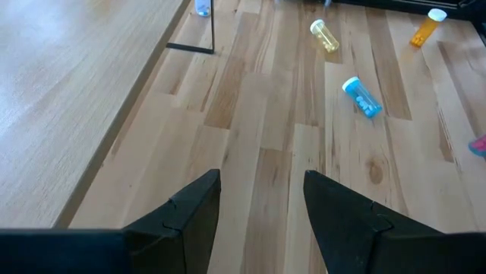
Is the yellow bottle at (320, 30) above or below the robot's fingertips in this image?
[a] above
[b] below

a

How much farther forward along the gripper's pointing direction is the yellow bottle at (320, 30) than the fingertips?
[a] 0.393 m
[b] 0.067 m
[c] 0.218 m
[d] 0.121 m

a

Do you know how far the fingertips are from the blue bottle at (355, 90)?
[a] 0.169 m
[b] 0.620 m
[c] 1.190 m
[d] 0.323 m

d

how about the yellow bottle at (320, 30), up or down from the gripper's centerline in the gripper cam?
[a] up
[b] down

a

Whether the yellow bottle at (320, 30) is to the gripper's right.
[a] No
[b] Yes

b

